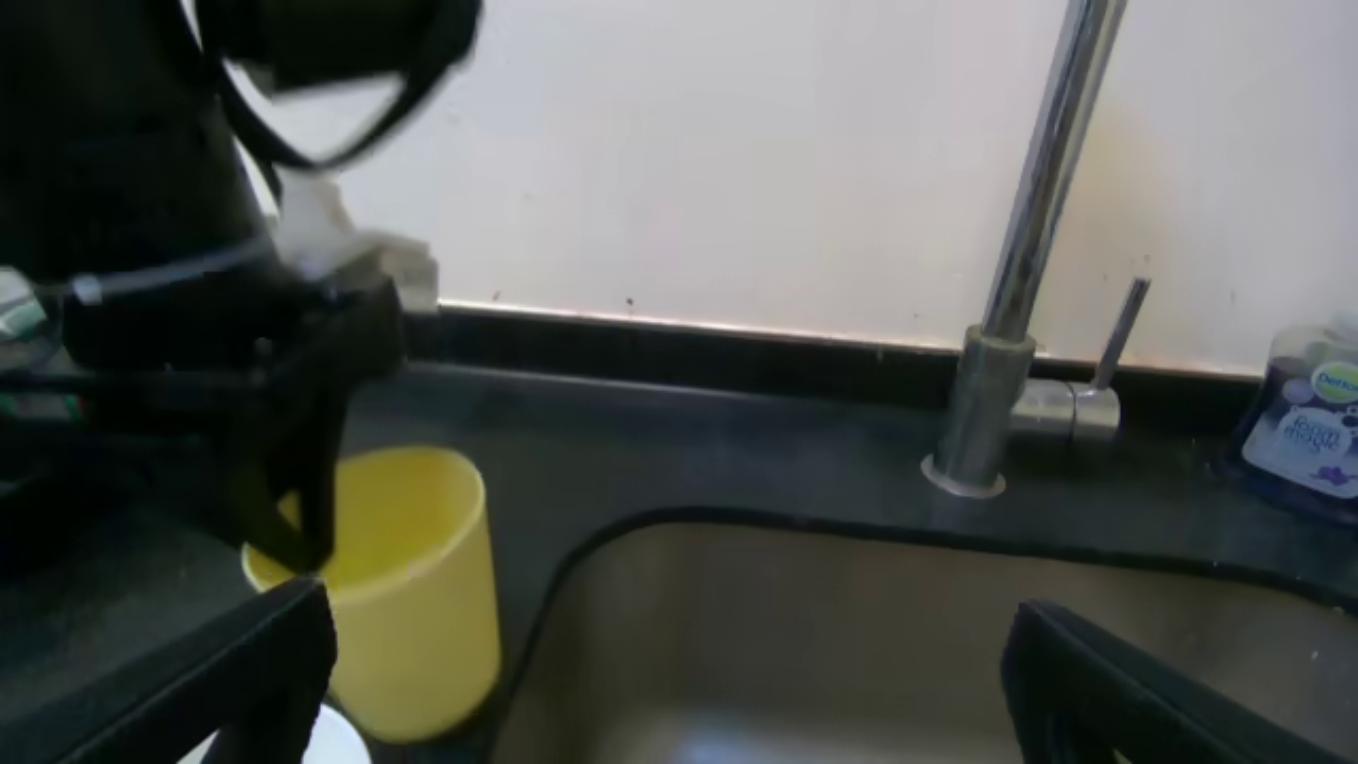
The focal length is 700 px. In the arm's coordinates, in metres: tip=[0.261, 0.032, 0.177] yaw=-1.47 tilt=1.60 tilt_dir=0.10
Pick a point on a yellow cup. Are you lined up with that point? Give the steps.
Yellow cup: pixel (408, 588)
Going straight down, the gripper lands: below the picture
Error right in the picture ≈ -0.080 m
Error up in the picture ≈ 0.080 m
Picture right, in the arm's axes = (cos(yaw), sin(yaw)) = (cos(-1.47), sin(-1.47)) = (0.101, -0.995)
Picture up, in the arm's axes = (-sin(yaw), cos(yaw)) = (0.995, 0.101)
Move = error right × picture right + error up × picture up = -0.080 × (0.101, -0.995) + 0.080 × (0.995, 0.101) = (0.072, 0.088) m
Goal = tip + move = (0.261, 0.032) + (0.072, 0.088) = (0.333, 0.120) m
Distance to move = √(0.072² + 0.088²) = 0.114 m
Lined up (within 0.02 m)? 0.114 ≥ 0.02, so no
